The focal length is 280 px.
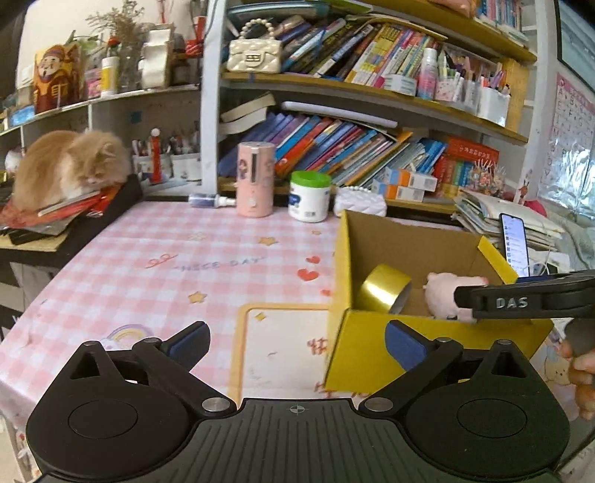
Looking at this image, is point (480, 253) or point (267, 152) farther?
point (267, 152)

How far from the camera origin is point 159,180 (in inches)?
25.25

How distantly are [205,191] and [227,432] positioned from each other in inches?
26.88

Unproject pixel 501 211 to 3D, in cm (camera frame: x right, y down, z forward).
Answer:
(47.7, -10.7, 52.3)

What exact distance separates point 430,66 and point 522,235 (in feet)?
1.594

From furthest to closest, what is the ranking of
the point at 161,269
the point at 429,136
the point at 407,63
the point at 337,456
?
the point at 429,136, the point at 407,63, the point at 161,269, the point at 337,456

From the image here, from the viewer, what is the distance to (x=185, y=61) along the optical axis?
573mm

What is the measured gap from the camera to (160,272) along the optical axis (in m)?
0.411

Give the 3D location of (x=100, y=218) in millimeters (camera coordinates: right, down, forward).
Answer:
(-439, -85, 500)

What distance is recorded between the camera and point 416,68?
1.898 feet

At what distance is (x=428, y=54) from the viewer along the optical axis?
53.3 cm

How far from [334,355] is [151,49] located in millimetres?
679

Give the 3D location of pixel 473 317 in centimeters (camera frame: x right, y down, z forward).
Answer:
(13.9, 4.8, 18.7)

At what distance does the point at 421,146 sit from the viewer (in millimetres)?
706

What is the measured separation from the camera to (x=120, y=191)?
0.573 metres

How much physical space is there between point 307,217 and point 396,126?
0.417 m

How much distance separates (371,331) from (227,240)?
1.223 ft

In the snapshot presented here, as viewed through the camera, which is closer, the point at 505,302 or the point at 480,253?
the point at 505,302

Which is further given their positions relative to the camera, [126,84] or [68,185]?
[126,84]

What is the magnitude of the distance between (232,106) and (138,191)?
0.355m

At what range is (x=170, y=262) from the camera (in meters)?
0.437

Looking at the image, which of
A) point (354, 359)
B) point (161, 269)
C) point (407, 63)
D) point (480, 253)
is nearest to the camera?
point (354, 359)

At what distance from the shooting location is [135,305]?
339 mm
